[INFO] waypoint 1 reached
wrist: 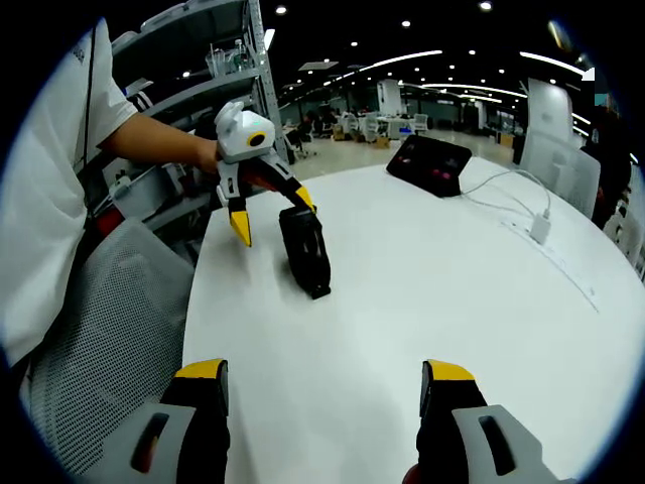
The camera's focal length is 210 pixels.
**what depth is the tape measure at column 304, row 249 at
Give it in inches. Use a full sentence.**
The camera's distance to the tape measure at column 304, row 249 comes out to 10 inches.

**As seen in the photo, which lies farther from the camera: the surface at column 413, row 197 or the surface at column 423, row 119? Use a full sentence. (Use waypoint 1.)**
Ranking the surface at column 413, row 197 and the surface at column 423, row 119 by depth, the farther comes out as the surface at column 423, row 119.

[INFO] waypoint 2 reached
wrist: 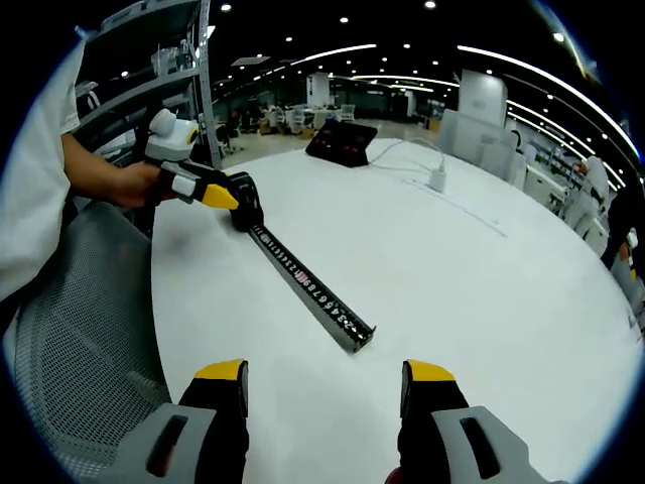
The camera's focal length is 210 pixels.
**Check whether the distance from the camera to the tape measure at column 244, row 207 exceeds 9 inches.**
Yes.

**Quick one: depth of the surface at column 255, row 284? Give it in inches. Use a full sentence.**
The range from the camera to the surface at column 255, row 284 is 9 inches.

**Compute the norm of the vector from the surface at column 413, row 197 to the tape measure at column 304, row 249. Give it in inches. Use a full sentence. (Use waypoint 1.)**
The distance of the surface at column 413, row 197 from the tape measure at column 304, row 249 is about 11 inches.

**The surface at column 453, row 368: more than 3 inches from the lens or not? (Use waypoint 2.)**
Yes.

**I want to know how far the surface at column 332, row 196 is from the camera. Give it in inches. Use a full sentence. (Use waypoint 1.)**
The surface at column 332, row 196 has a depth from the camera of 18 inches.

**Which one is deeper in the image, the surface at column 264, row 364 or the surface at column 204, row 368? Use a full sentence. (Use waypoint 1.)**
Given the surface at column 204, row 368 and the surface at column 264, row 364, the farther one from the lens is the surface at column 264, row 364.

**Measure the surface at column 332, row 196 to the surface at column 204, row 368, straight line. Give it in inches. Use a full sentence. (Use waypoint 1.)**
The Euclidean distance from the surface at column 332, row 196 to the surface at column 204, row 368 measures 16 inches.

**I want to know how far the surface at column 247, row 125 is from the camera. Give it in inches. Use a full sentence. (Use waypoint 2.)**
The distance between the lens and the surface at column 247, row 125 is 180 inches.

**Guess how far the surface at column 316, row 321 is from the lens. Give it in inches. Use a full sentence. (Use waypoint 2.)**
The surface at column 316, row 321 lies at roughly 8 inches from the camera.

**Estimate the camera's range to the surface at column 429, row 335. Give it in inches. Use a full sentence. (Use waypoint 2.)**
The surface at column 429, row 335 is at a depth of 7 inches.

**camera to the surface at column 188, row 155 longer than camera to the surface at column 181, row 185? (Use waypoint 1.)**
No.

